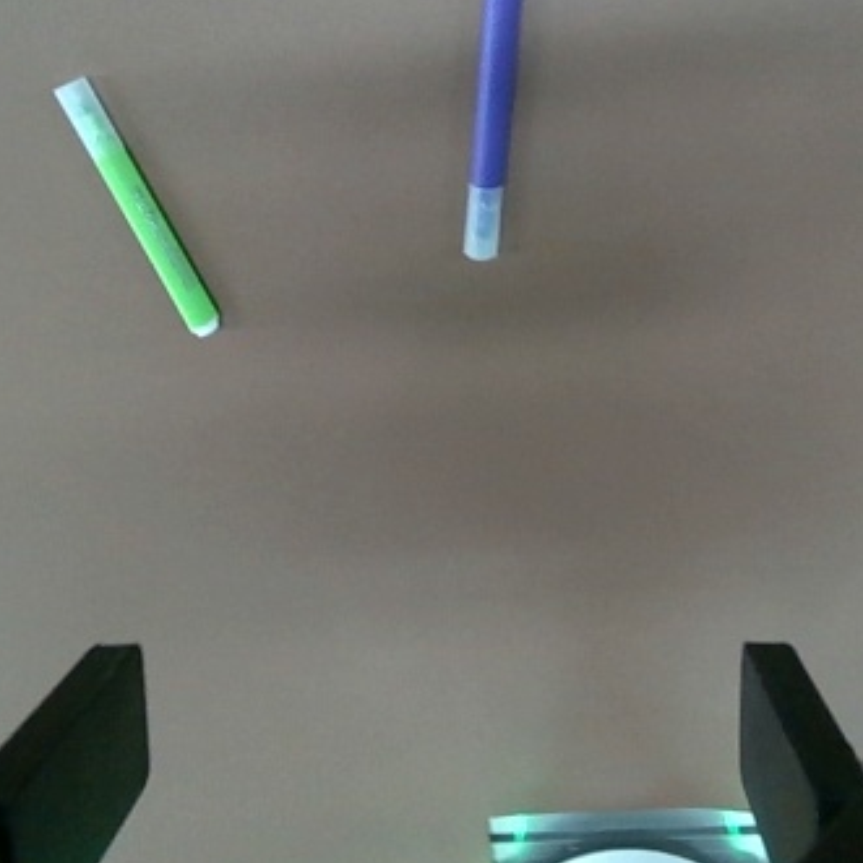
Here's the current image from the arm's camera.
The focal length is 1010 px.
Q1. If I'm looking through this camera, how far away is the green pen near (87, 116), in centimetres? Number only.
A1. 45.4

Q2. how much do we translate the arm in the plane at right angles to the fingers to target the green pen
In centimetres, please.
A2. left: 18.0, up: 11.3

